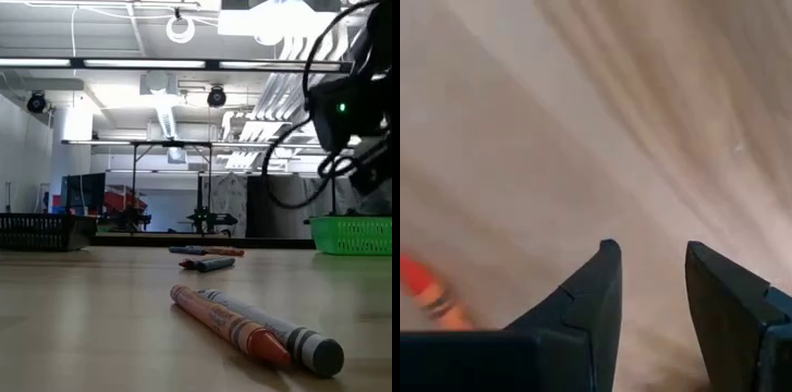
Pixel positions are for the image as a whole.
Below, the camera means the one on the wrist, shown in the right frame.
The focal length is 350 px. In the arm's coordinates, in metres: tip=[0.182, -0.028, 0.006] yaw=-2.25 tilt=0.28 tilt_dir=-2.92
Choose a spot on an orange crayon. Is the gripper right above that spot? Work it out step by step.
Orange crayon: at (428, 289)
Going straight down, the gripper lands at: (644, 224)
Offset right in the picture: about -0.072 m
Offset up in the picture: about -0.013 m
Picture right, in the arm's axes = (cos(yaw), sin(yaw)) = (cos(-2.25), sin(-2.25)) = (-0.628, -0.778)
Picture up, in the arm's axes = (-sin(yaw), cos(yaw)) = (0.778, -0.628)
Move = offset right * picture right + offset up * picture up = -0.072 * (-0.628, -0.778) + (-0.013) * (0.778, -0.628) = (0.035, 0.064) m
Target = tip + move = (0.182, -0.028) + (0.035, 0.064) = (0.217, 0.036) m
Distance to move = sqrt(0.035^2 + 0.064^2) = 0.073 m
Lined up (within 0.02 m)? 0.073 >= 0.02, so no
